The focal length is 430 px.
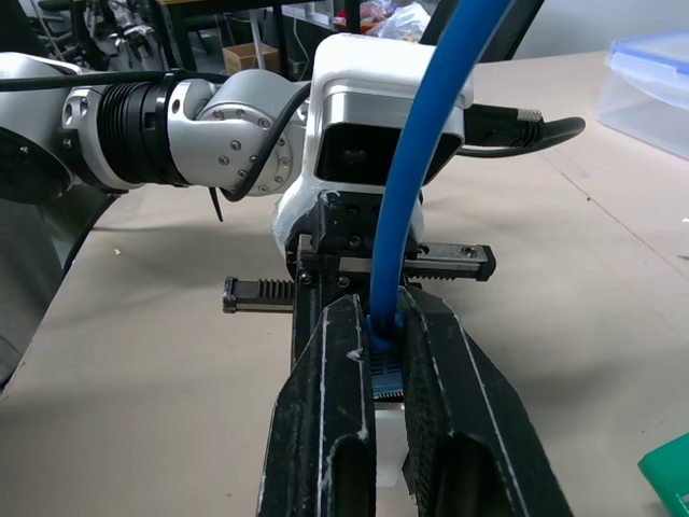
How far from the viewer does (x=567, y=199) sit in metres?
0.338

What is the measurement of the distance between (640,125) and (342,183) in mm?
383

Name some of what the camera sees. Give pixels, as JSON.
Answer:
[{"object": "blue cable", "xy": [424, 150]}]

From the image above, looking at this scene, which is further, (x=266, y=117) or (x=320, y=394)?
(x=266, y=117)

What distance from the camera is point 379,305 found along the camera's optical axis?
0.274 feet

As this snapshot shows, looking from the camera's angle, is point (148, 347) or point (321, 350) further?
point (148, 347)

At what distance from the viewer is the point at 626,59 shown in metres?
0.360

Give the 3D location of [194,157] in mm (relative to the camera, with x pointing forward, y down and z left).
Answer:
(215, -51, 74)

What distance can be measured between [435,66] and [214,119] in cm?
16.6

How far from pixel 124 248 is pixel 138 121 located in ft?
0.423

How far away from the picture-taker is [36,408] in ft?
0.686

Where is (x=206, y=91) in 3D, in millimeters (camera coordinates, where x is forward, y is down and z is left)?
(218, -86, 69)

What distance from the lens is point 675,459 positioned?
0.481 ft

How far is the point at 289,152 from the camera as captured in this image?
0.710 feet

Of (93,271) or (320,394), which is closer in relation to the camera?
(320,394)

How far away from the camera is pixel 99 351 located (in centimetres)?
23.6

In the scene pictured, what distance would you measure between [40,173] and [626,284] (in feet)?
1.136

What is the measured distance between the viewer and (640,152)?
39.4 centimetres
